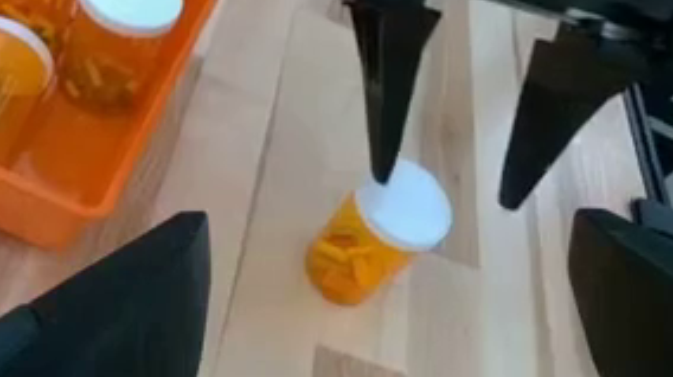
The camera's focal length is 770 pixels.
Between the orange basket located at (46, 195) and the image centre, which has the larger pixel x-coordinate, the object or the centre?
The centre.
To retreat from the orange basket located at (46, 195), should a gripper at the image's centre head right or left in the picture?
Right.
